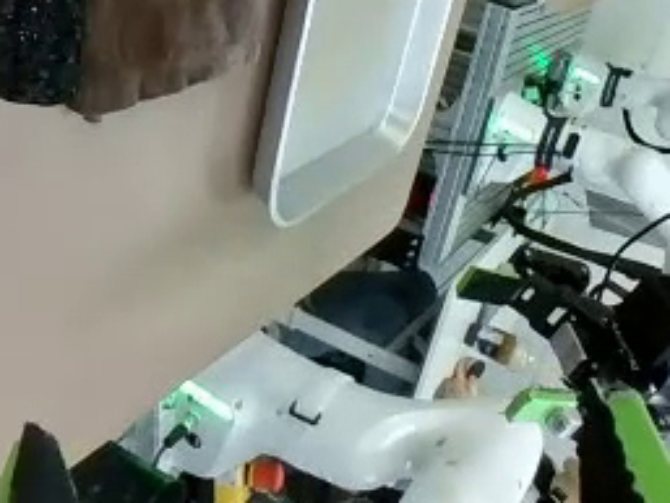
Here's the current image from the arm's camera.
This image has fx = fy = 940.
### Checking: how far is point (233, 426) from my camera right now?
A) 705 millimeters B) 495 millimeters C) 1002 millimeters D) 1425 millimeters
C)

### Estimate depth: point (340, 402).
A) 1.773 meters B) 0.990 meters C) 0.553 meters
B)

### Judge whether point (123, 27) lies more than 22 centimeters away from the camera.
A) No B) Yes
B)

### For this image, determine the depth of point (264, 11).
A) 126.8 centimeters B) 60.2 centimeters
B)

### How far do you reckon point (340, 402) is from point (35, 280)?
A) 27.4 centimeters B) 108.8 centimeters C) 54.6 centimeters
C)

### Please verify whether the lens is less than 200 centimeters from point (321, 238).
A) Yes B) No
A)

